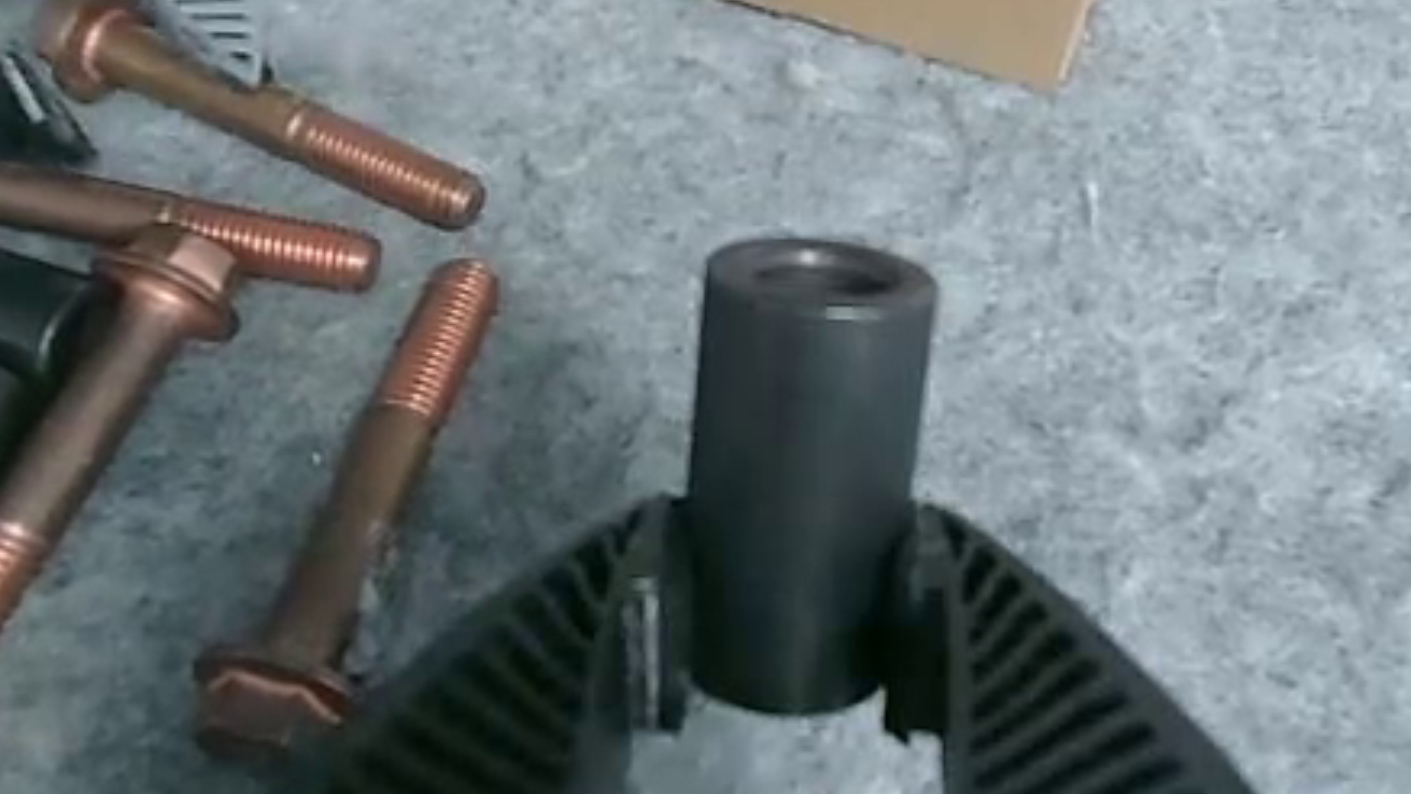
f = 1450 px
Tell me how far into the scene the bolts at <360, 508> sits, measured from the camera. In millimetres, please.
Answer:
approx. 186 mm
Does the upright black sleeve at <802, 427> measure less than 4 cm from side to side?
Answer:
yep
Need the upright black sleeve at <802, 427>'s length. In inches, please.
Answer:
approx. 1.6 in
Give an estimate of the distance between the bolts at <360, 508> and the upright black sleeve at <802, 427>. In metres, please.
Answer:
approx. 0.092 m
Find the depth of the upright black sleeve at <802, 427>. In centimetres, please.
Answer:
approx. 11.8 cm
